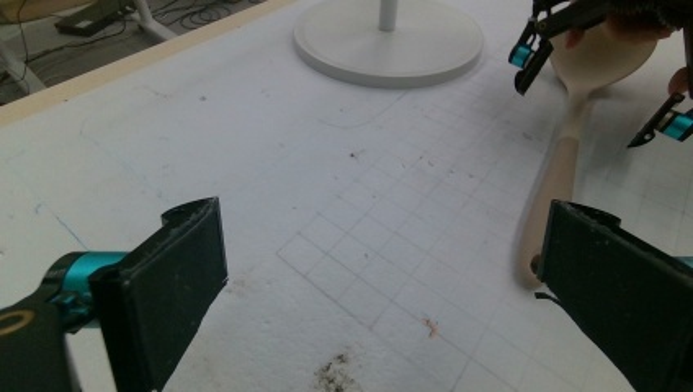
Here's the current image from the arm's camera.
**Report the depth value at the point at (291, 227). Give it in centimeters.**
22.7 centimeters

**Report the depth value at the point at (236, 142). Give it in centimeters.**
28.2 centimeters

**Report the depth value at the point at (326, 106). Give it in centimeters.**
31.8 centimeters

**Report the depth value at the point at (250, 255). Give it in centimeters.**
21.2 centimeters

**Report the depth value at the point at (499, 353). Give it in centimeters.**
17.6 centimeters

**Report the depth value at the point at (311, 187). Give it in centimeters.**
25.1 centimeters

